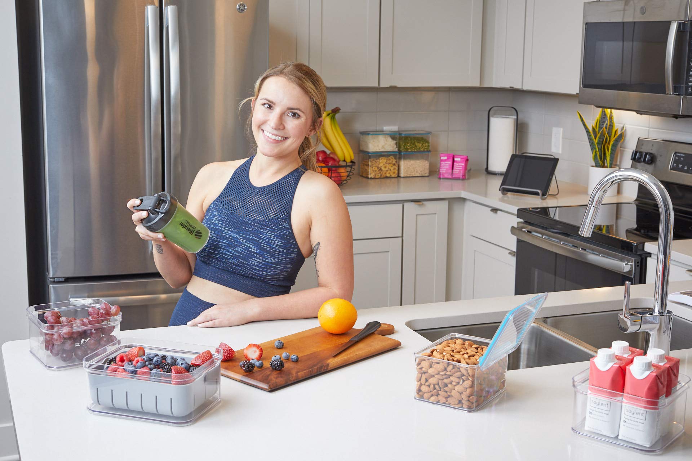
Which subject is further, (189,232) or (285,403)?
(189,232)

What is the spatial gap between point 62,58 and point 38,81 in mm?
370

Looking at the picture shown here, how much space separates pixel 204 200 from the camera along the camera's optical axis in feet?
6.22

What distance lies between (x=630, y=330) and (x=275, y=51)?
263 cm

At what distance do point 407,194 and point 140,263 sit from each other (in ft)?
4.29

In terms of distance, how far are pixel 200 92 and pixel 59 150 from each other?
0.59 metres

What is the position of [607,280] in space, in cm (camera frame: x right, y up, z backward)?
(98, -19, -261)

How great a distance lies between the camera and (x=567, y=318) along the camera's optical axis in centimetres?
173

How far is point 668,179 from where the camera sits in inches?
120

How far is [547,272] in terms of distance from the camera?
116 inches

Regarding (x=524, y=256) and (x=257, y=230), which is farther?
(x=524, y=256)

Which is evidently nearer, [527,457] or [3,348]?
[527,457]

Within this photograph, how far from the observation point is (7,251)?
2.80 metres

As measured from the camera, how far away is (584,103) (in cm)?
309

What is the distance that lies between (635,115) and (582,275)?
100cm

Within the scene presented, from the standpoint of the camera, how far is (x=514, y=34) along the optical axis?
3.67 metres

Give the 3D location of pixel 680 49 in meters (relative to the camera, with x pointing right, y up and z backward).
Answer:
(1.21, 0.65, -2.53)

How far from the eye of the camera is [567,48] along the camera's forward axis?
10.7ft

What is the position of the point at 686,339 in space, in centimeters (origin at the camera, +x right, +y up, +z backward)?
(82, -26, -169)

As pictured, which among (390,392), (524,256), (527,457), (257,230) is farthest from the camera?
(524,256)

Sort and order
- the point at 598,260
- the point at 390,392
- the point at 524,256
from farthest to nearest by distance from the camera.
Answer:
the point at 524,256, the point at 598,260, the point at 390,392

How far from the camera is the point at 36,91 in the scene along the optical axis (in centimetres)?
295

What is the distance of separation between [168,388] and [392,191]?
244 cm
